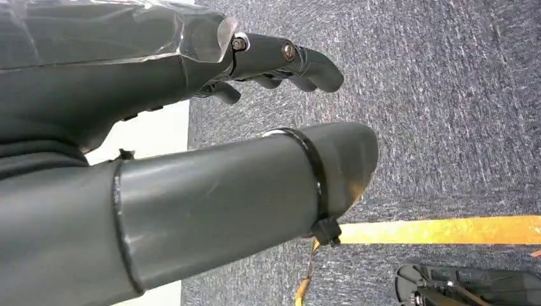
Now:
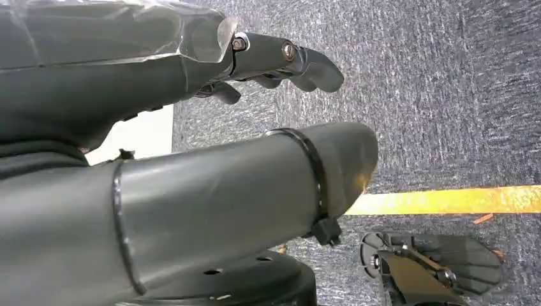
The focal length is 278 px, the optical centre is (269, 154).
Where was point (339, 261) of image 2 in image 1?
[370, 296]
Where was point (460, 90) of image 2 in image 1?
[501, 105]
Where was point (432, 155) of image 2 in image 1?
[473, 177]
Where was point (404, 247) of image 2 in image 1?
[450, 283]
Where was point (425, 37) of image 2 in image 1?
[454, 51]
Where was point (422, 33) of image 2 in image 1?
[450, 47]
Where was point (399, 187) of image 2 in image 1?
[436, 213]
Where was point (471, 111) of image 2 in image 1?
[516, 128]
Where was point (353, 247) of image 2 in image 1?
[386, 280]
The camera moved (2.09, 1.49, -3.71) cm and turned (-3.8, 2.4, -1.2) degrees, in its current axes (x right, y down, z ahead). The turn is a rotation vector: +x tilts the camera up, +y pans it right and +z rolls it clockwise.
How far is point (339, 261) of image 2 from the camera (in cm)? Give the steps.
Match in image 1: (370, 296)
Lens distortion: small
Corrected for the turn = (370, 296) rotated by (3.8, -2.4, 1.2) degrees = (351, 274)
Shift in y = 274 - 261 = 13 px
Pixels from centre = 274 - 154 = 120 px
Depth = (focal length * move down - pixels from centre * move ahead) / shift = (278 * 1.49 - 120 * (-3.71)) / 13 = (414.22 - (-445.2)) / 13 = 859.42 / 13 = 66.1 cm
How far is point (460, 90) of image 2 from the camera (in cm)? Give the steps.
Match in image 1: (501, 105)
Lens distortion: small
Corrected for the turn = (501, 105) rotated by (3.8, -2.4, 1.2) degrees = (486, 92)
Shift in x = 486 - 460 = 26 px
Pixels from centre = 486 - 269 = 217 px
Depth = (focal length * move right - pixels from centre * move ahead) / shift = (278 * 2.09 - 217 * (-3.71)) / 26 = (581.02 - (-805.07)) / 26 = 1386.09 / 26 = 53.3 cm
